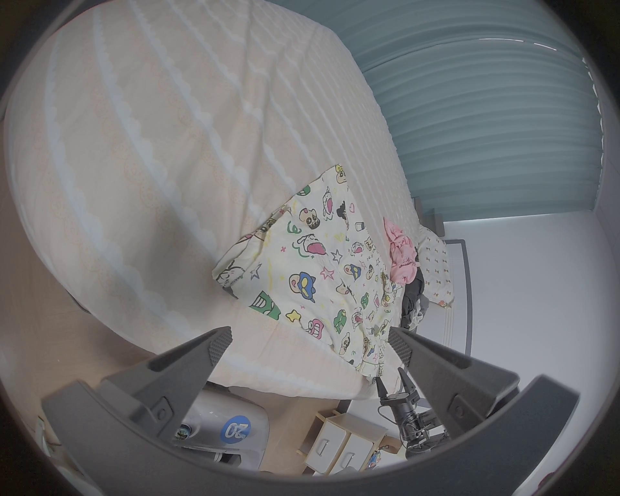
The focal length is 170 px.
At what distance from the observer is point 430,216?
1586 millimetres

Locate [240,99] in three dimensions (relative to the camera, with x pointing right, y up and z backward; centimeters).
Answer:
(-9.5, 20.5, -17.3)

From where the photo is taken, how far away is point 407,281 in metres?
0.642

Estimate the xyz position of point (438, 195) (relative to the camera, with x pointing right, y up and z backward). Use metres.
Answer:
(1.359, 0.553, -1.453)

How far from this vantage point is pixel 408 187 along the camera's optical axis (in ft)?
4.812

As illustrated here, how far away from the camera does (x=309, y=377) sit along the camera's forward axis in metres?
0.256

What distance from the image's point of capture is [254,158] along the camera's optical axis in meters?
0.194

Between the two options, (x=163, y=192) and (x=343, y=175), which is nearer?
(x=163, y=192)

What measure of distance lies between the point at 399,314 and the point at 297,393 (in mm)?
658

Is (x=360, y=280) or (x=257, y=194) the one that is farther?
(x=360, y=280)

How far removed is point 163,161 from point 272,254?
0.501 feet

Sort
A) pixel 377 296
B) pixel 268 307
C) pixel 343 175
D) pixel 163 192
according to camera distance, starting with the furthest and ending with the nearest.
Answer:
pixel 377 296, pixel 343 175, pixel 268 307, pixel 163 192

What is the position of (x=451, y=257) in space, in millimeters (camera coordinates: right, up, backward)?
(1343, -88, -1287)

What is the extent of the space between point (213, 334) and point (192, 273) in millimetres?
95

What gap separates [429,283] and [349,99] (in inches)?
48.44

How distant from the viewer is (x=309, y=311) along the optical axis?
0.239 m

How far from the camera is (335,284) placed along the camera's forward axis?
0.908ft

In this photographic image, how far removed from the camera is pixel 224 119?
161 mm

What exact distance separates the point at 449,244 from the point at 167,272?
197.4cm

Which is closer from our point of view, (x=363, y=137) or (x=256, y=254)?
(x=256, y=254)

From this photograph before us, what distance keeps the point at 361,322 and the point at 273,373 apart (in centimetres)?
23.3

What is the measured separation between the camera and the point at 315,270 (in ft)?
0.823

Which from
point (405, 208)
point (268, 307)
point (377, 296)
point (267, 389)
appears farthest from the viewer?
point (405, 208)
